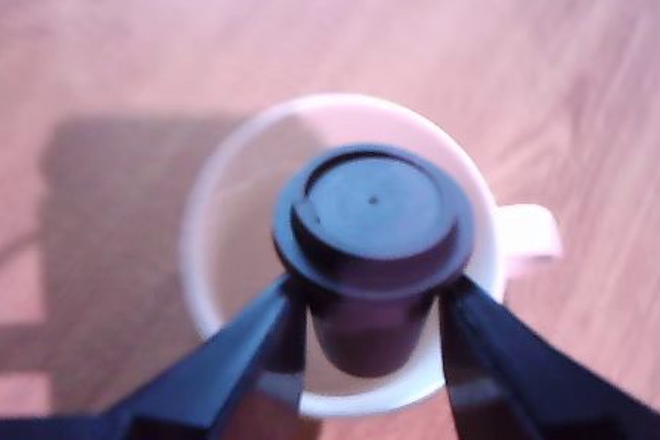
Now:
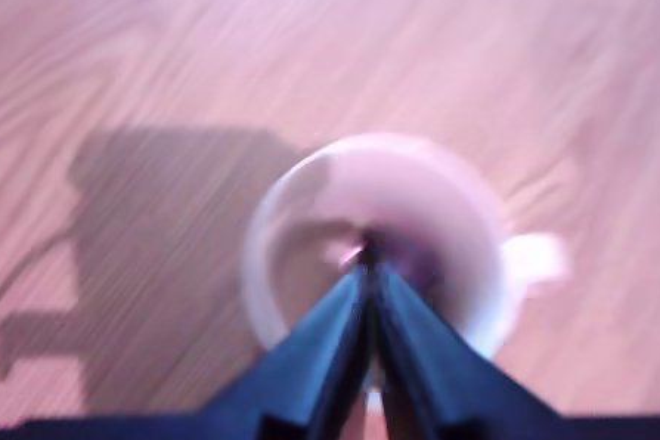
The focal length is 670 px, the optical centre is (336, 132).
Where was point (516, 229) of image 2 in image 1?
[500, 201]
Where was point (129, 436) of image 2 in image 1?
on the gripper
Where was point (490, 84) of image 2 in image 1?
[472, 43]
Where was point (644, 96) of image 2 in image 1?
[641, 51]
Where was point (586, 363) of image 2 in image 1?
[583, 347]
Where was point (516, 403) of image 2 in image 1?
on the gripper
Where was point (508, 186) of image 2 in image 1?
[493, 154]
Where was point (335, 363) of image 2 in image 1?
on the gripper
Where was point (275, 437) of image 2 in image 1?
on the gripper
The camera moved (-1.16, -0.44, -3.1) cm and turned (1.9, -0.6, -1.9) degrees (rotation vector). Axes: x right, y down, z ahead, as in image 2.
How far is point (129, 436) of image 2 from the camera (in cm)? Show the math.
Match in image 1: it moves with the camera, so can't triangulate
Depth ≈ 5.7 cm
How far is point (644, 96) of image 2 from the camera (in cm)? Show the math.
Match in image 1: (641, 51)
Lens distortion: small
Without the rotation = (641, 51) rotated by (-1.9, 0.6, 1.9) degrees = (651, 83)
Parallax in y = 83 - 96 = -13 px
Pixels from centre = 83 - 132 = -49 px
Depth = (focal length × move down - pixels from centre × move ahead) / parallax = (670 × (-0.44) - (-49) × (-3.1)) / (-13) = (-294.8 - 151.9) / (-13) = -446.7 / (-13) = 34.4 cm
